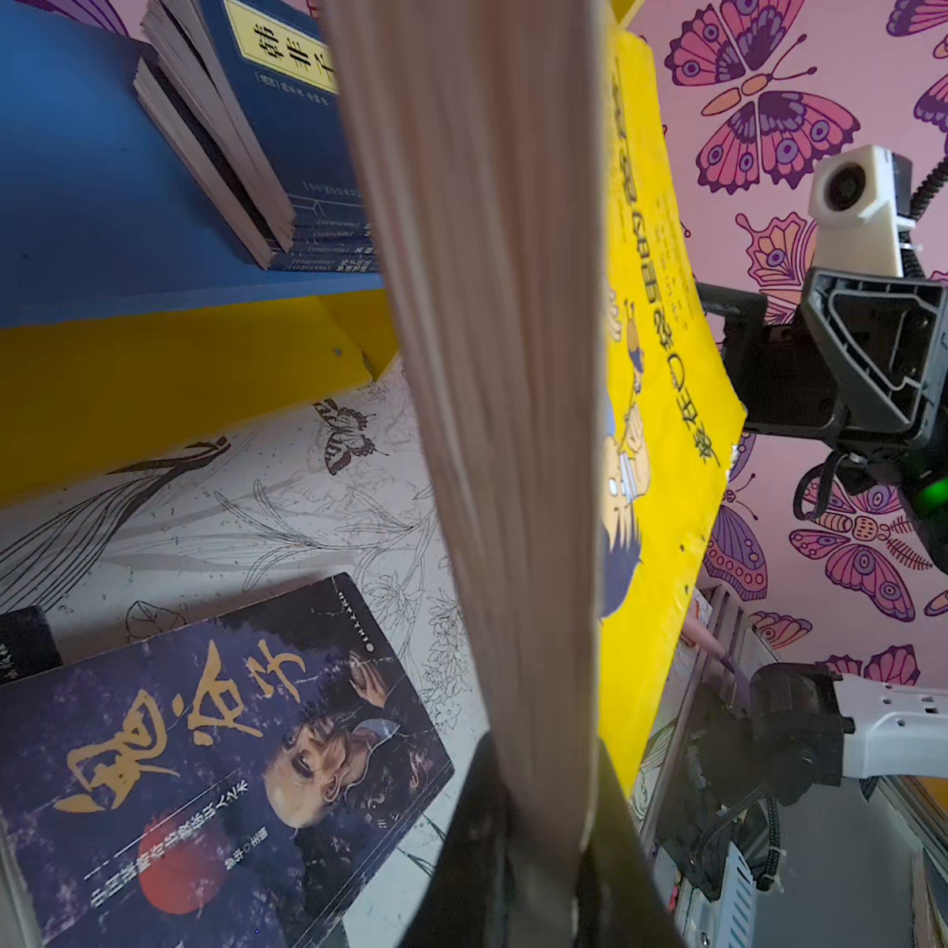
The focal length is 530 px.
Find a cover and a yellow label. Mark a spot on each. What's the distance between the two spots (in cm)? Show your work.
Cover: at (214, 772), depth ≈ 23.5 cm
Yellow label: at (272, 44), depth ≈ 30.4 cm
Difference in the image plane ≈ 35.3 cm
Depth difference = 30.4 - 23.5 = 6.9 cm
Total distance = √(difference in the image plane² + depth difference²) = √(35.3² + 6.9²) = 36.0 cm
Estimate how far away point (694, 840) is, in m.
0.458
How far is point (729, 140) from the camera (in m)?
0.644
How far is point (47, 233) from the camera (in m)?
0.229
